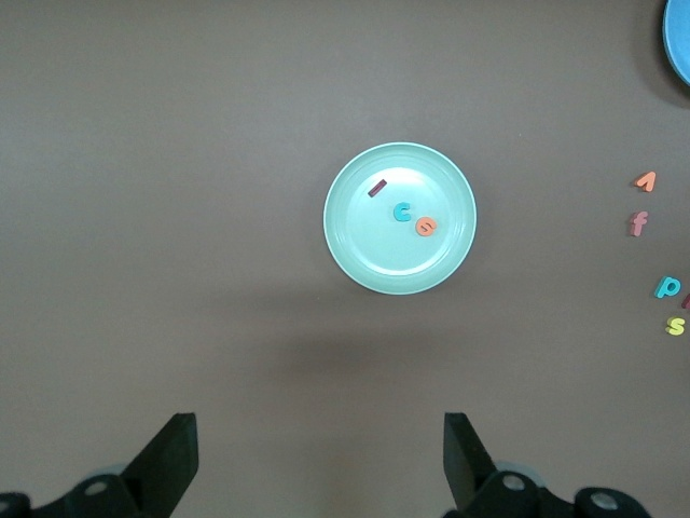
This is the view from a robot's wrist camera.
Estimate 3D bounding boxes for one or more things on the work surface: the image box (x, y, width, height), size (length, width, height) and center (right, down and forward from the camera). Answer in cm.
blue plate: [323, 142, 154, 153], [19.2, 19.2, 2.1], [7.1, -5.1, 55.3] cm

